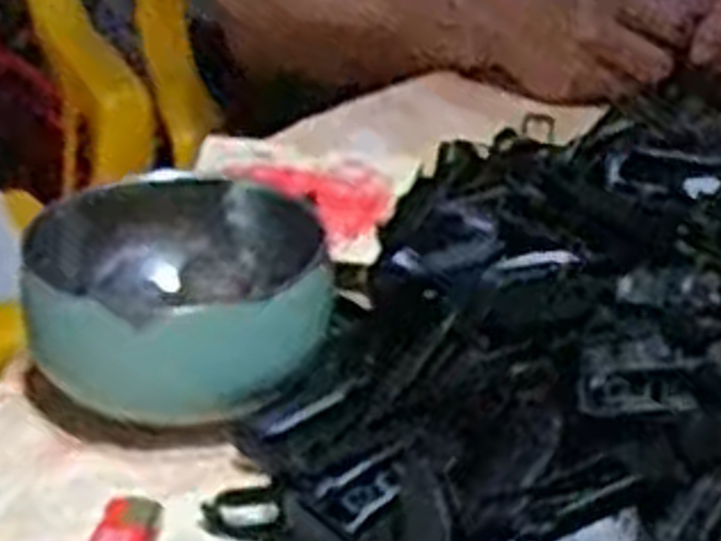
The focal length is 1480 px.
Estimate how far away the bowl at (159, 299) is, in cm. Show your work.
Edges: (18, 294), (336, 294)
Real size ≈ 12.7 cm
Size in pixels = 336 − 18 = 318 px
Depth = focal length × real size / size in pixels = 1480 × 12.7 / 318 = 59.1 cm
